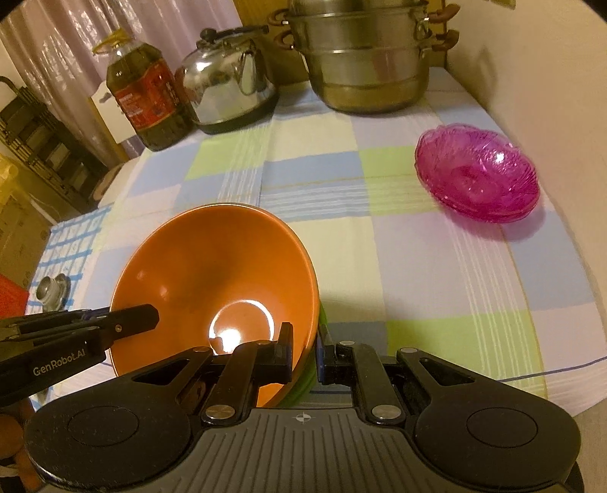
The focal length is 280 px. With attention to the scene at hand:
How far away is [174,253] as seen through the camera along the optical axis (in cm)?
18.6

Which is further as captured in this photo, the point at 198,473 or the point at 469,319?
the point at 469,319

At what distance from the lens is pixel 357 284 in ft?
1.05

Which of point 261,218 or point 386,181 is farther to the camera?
point 386,181

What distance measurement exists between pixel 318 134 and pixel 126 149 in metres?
1.60

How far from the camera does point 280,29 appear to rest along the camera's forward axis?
0.48m

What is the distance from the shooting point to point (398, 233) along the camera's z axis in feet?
1.13

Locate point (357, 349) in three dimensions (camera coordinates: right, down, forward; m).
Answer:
(0.019, 0.030, 0.093)

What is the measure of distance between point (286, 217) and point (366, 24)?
35.4 centimetres

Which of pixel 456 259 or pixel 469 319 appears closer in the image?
pixel 469 319

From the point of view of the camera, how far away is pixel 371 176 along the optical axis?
407mm

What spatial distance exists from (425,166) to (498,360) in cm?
25.8

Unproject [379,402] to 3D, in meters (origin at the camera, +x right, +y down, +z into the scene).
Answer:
(0.018, 0.033, 0.060)

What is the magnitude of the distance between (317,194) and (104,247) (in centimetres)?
44.9

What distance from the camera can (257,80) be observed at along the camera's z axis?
0.51m

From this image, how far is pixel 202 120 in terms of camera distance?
0.58 m

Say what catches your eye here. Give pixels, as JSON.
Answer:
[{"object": "pink glass bowl", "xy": [478, 178]}]

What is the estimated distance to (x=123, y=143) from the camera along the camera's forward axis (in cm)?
144.6
